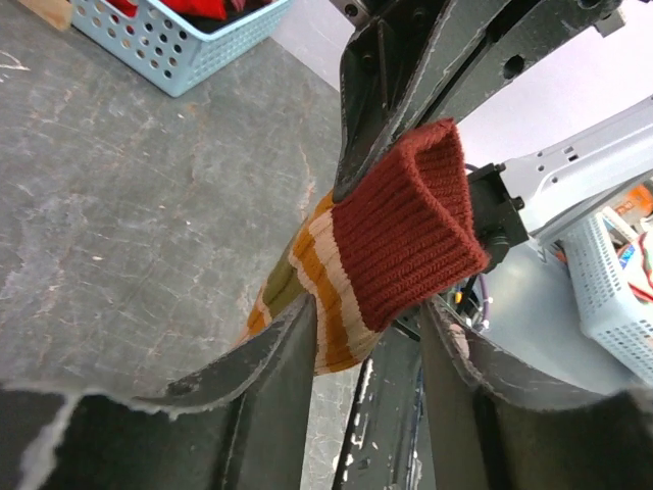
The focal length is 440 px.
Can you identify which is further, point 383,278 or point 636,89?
point 636,89

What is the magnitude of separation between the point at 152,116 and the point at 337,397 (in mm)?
310

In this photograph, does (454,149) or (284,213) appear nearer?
(454,149)

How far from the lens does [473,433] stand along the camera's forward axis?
62mm

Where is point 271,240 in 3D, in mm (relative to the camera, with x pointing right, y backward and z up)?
(-50, -427, 4)

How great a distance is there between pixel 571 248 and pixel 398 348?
543 millimetres

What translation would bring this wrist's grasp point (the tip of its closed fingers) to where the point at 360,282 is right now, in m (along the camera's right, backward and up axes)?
(-0.002, -0.005, 0.006)

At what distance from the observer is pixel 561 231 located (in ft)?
2.50

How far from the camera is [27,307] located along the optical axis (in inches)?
11.23

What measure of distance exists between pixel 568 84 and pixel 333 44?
14.20 inches

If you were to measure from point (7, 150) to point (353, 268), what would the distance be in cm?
30.8

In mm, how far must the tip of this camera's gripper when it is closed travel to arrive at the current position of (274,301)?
67

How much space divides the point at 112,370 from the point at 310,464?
0.15 metres

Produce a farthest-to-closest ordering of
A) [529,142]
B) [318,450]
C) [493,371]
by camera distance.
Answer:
[529,142], [318,450], [493,371]

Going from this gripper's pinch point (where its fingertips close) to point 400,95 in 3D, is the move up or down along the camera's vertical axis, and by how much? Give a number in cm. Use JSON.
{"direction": "up", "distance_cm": 7.6}

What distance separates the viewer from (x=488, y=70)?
0.16 meters

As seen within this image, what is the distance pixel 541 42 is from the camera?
152 millimetres

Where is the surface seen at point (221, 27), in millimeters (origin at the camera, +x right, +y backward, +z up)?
(-109, -479, 230)

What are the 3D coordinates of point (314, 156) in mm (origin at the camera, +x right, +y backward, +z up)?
(-13, -547, 108)

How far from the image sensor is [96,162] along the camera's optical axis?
14.66 inches

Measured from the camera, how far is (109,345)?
298mm

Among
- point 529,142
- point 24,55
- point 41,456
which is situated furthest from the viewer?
point 529,142

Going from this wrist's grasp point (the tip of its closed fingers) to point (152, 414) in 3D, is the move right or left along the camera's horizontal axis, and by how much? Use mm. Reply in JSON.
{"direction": "left", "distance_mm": 30}

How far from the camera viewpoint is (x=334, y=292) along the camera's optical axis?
0.533ft

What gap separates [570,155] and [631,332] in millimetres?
386

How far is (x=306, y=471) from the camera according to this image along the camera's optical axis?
31.7 cm

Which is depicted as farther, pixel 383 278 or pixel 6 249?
pixel 6 249
